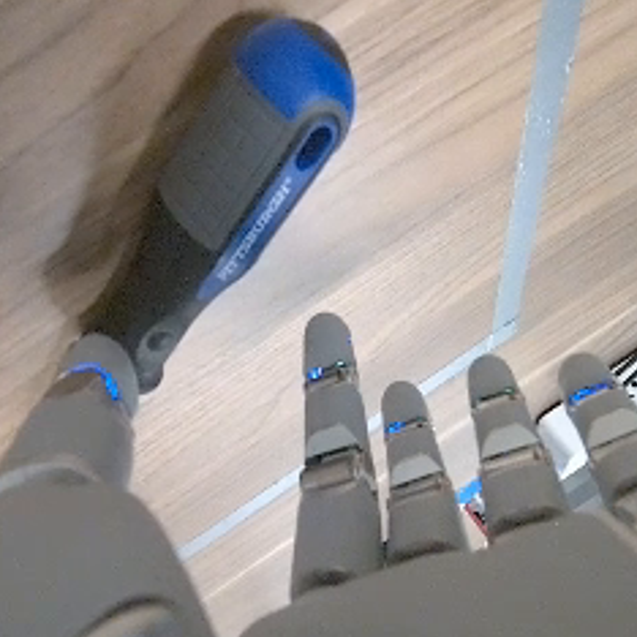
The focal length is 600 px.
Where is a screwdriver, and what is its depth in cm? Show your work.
Position in the image: (265, 132)
Opposite edges: (164, 169), (274, 235)
Size in the image = √((274 - 164)² + (235 - 169)²) = 128 px
Actual size ≈ 3.3 cm
Depth = focal length · actual size / size in the image = 600 · 3.3 / 128 = 15.5 cm
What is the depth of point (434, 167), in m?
0.23
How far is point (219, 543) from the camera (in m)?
0.39
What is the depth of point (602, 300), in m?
0.42
